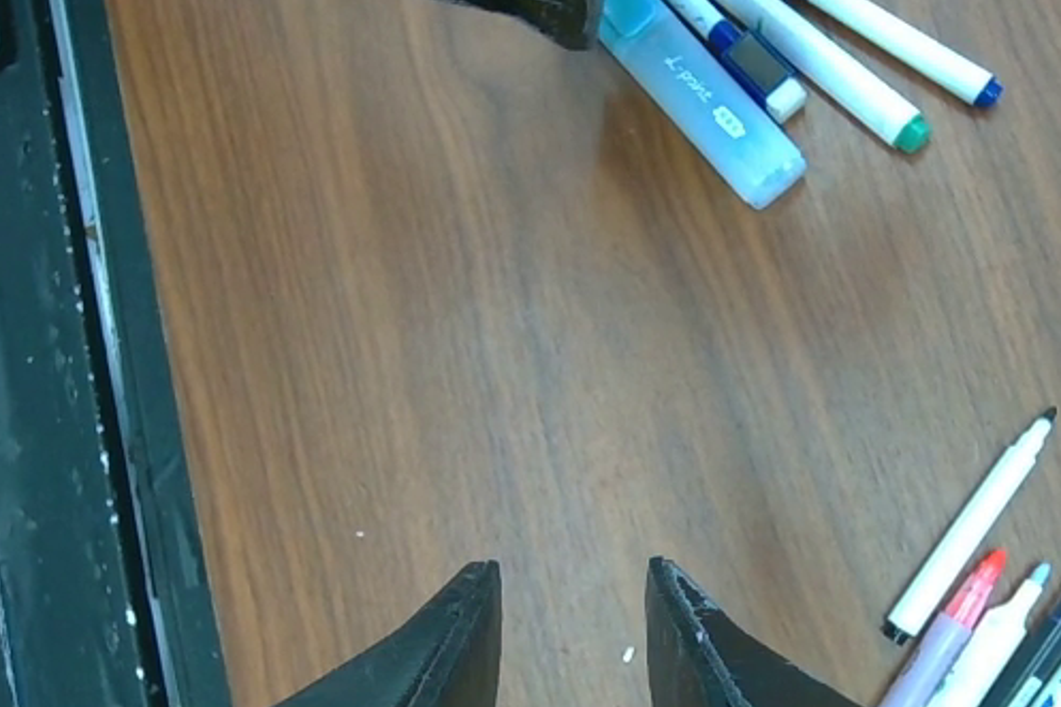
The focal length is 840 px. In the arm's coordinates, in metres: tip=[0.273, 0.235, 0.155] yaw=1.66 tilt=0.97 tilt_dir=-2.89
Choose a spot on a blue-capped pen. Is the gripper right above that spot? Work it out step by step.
Blue-capped pen: pixel (763, 71)
Going straight down, the gripper lands at: (673, 561)
Error right in the image ≈ 0.035 m
Error up in the image ≈ 0.163 m
Image right, in the arm's axes = (cos(yaw), sin(yaw)) = (cos(1.66), sin(1.66)) = (-0.089, 0.996)
Image up, in the arm's axes = (-sin(yaw), cos(yaw)) = (-0.996, -0.089)
Move = error right · image right + error up · image up = 0.035 · (-0.089, 0.996) + 0.163 · (-0.996, -0.089) = (-0.165, 0.020) m
Goal = tip + move = (0.273, 0.235) + (-0.165, 0.020) = (0.108, 0.255) m
Distance to move = √((-0.165)² + 0.020²) = 0.166 m
Lined up (within 0.02 m)? 0.166 ≥ 0.02, so no
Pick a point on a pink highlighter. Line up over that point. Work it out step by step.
Pink highlighter: pixel (948, 635)
Going straight down, the gripper lands at: (673, 561)
Error right in the image ≈ 0.086 m
Error up in the image ≈ -0.023 m
Image right, in the arm's axes = (cos(yaw), sin(yaw)) = (cos(1.66), sin(1.66)) = (-0.089, 0.996)
Image up, in the arm's axes = (-sin(yaw), cos(yaw)) = (-0.996, -0.089)
Move = error right · image right + error up · image up = 0.086 · (-0.089, 0.996) + (-0.023) · (-0.996, -0.089) = (0.015, 0.088) m
Goal = tip + move = (0.273, 0.235) + (0.015, 0.088) = (0.288, 0.323) m
Distance to move = √(0.015² + 0.088²) = 0.089 m
Lined up already (within 0.02 m)? 0.089 ≥ 0.02, so no
